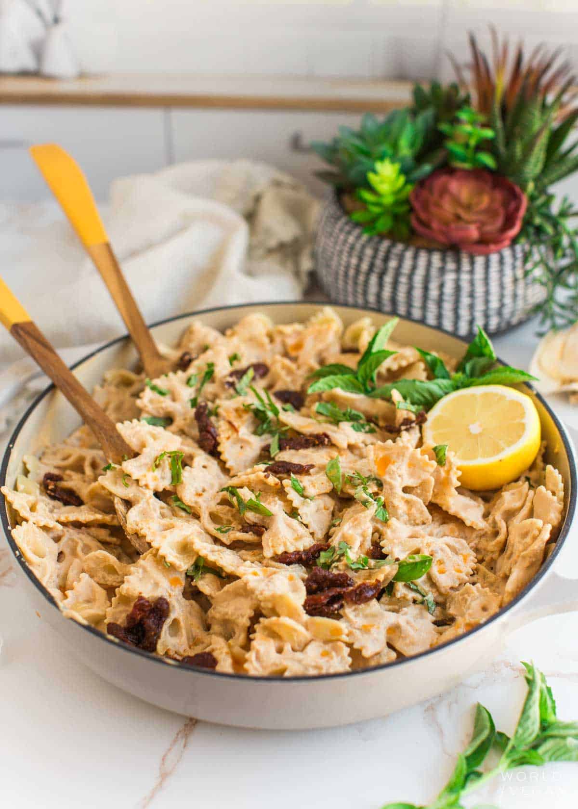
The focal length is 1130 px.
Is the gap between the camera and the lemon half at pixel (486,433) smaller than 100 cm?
yep
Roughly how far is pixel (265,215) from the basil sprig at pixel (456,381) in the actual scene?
27.1 cm
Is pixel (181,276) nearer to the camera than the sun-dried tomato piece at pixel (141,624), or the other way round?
the sun-dried tomato piece at pixel (141,624)
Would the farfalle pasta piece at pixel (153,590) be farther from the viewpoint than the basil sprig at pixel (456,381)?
nope
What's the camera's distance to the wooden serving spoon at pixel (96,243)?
71.4 cm
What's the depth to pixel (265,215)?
86.6 cm
